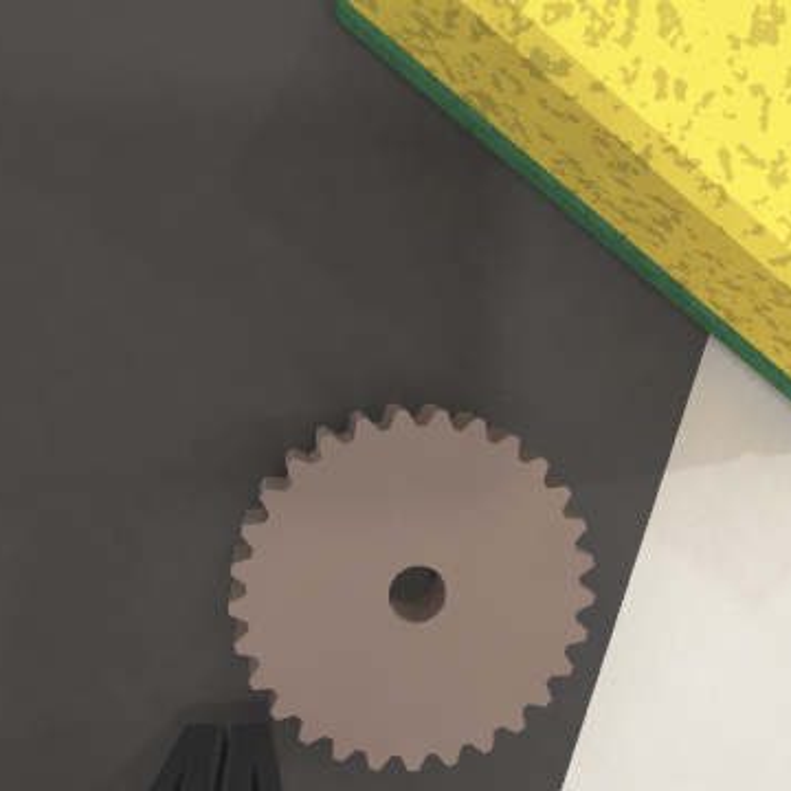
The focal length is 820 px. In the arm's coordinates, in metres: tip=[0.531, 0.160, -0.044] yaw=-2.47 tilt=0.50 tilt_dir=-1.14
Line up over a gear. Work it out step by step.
Gear: at (433, 640)
Where the gripper would land: (234, 725)
Gap right in the image: about 0.026 m
Gap up in the image: about 0.013 m
Image right, in the arm's axes = (cos(yaw), sin(yaw)) = (cos(-2.47), sin(-2.47)) = (-0.783, -0.622)
Image up, in the arm's axes = (-sin(yaw), cos(yaw)) = (0.622, -0.783)
Move = gap right * image right + gap up * image up = 0.026 * (-0.783, -0.622) + 0.013 * (0.622, -0.783) = (-0.012, -0.026) m
New position = tip + move = (0.531, 0.160) + (-0.012, -0.026) = (0.519, 0.134) m
Length of the move = sqrt((-0.012)^2 + (-0.026)^2) = 0.029 m
Lined up before the move (within 0.02 m)? 0.029 >= 0.02, so no
